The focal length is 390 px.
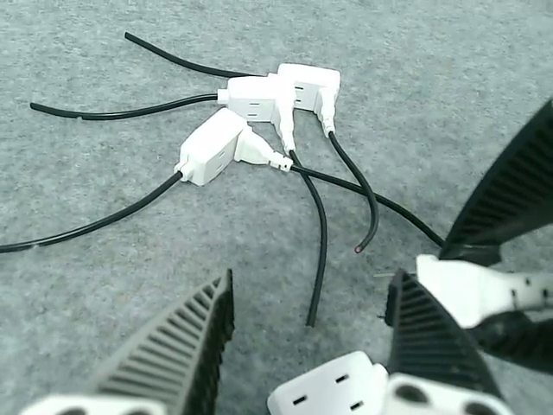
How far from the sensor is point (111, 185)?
0.240m

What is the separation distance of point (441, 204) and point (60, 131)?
0.267 m

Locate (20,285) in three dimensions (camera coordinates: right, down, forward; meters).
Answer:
(-0.125, 0.038, 0.191)

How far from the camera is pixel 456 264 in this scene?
11.6 cm

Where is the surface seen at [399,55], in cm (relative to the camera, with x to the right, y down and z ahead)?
(12.9, -15.7, 40.4)

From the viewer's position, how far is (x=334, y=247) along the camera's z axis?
9.42 inches

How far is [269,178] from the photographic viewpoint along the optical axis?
0.264m

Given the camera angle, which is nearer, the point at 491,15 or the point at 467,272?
the point at 467,272

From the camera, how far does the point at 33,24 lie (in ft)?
1.073

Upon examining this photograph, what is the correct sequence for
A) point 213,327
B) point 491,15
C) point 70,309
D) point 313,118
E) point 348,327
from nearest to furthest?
point 213,327
point 70,309
point 348,327
point 313,118
point 491,15

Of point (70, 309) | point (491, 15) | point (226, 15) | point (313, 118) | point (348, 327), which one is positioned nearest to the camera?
point (70, 309)

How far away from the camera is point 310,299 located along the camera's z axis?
0.707 ft

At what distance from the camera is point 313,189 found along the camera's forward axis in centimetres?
25.9

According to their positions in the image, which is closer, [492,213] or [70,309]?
[492,213]

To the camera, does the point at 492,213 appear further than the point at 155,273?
No

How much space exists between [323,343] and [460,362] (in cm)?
12.9

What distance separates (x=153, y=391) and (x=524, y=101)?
441mm

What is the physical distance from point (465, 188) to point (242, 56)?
0.717 feet

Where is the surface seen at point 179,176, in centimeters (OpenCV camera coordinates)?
(-5.7, -1.9, 23.3)

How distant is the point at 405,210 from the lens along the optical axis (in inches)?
10.32

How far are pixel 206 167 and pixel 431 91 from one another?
248mm

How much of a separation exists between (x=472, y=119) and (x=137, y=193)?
29.3 cm

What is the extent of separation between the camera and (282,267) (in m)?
0.224
